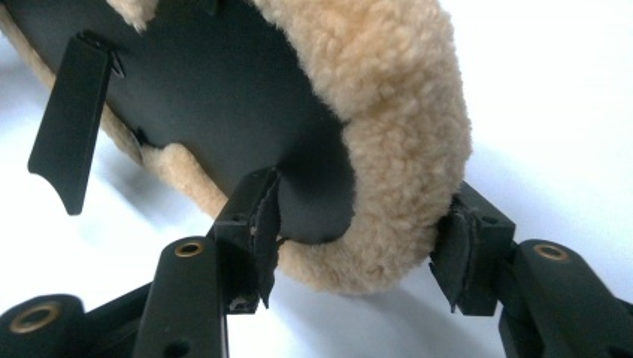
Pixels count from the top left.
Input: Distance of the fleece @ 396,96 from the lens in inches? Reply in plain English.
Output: It's 2.5 in away.
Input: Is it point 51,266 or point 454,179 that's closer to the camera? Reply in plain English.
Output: Point 454,179 is the nearer one.
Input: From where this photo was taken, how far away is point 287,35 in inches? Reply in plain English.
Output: Maybe 2.6 in.
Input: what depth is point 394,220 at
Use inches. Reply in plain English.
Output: About 3.0 in from the camera.
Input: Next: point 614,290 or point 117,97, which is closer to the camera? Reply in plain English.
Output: Going with point 614,290.
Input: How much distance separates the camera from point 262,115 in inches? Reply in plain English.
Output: Its depth is about 3.5 in.
